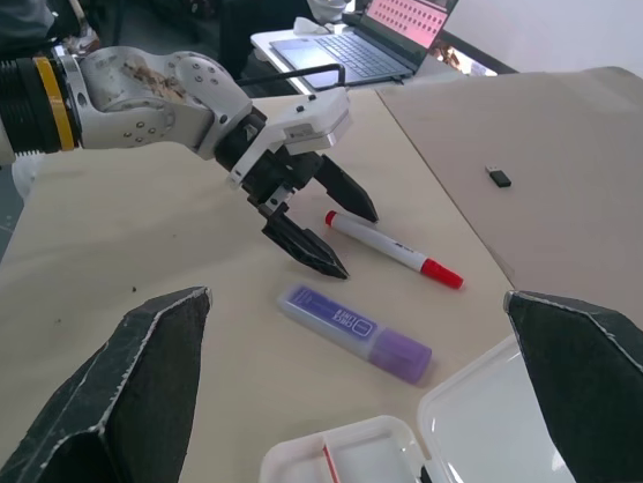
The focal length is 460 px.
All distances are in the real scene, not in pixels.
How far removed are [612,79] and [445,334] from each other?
2.032 feet

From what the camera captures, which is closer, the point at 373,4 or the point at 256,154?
the point at 256,154

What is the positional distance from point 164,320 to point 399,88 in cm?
61.2

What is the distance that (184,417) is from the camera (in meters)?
0.08

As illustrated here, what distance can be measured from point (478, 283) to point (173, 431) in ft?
1.04

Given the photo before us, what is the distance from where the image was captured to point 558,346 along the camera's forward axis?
83 millimetres

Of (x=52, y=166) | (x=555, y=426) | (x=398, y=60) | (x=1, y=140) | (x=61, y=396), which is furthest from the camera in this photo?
(x=398, y=60)

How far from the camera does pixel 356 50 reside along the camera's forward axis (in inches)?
46.98

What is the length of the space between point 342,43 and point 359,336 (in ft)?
3.62

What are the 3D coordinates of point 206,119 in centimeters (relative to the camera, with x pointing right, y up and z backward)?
(-8.1, 8.5, -32.2)

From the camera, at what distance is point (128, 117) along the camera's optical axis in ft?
0.96

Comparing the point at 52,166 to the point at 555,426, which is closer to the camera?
the point at 555,426

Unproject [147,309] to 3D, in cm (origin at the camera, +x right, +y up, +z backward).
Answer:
(-3.1, -1.2, -8.1)

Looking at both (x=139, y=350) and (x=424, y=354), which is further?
(x=424, y=354)

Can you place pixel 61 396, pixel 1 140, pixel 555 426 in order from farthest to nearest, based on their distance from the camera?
pixel 1 140 → pixel 555 426 → pixel 61 396

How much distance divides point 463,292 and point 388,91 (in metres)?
0.37

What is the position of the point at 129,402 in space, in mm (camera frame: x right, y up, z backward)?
(-27, -23, -63)

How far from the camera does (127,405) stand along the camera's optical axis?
0.205 feet

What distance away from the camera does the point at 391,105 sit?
0.59 m

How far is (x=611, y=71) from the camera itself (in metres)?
0.73

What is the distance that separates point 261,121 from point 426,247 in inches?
6.66

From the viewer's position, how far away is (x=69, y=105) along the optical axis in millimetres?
280

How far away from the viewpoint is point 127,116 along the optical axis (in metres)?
0.29
